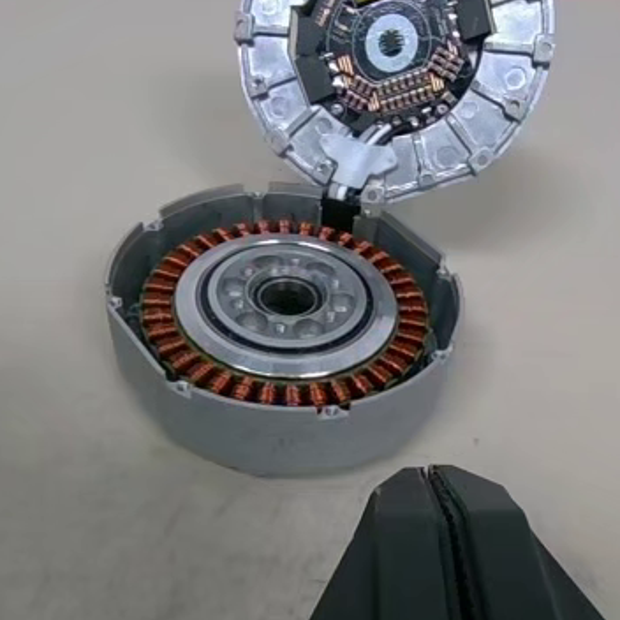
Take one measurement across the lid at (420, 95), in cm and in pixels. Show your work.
Physical size: about 8.8 cm
Endpoints: (247, 95), (539, 95)
Size in pixels = 539 - 247 = 292 px
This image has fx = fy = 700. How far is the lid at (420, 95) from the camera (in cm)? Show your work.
Depth = focal length * physical size / size in pixels = 700 * 8.8 / 292 = 21.1 cm
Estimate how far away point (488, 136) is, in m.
0.210
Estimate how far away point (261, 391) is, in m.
0.169
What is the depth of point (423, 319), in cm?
19.4
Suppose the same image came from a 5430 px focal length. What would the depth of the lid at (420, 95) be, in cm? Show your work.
Depth = focal length * physical size / size in pixels = 5430 * 8.8 / 292 = 163.6 cm
